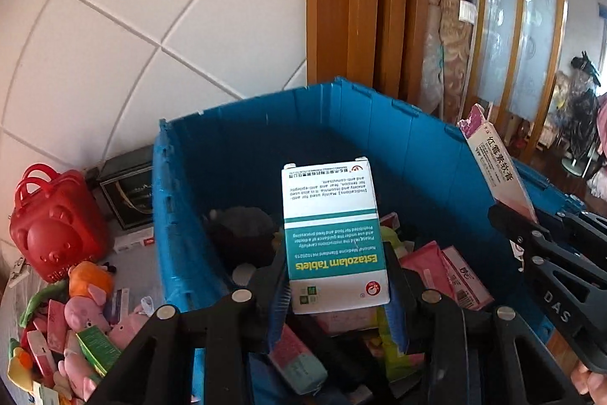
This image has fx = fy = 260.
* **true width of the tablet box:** 4 centimeters
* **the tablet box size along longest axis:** 6 centimeters
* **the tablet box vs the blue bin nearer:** the tablet box
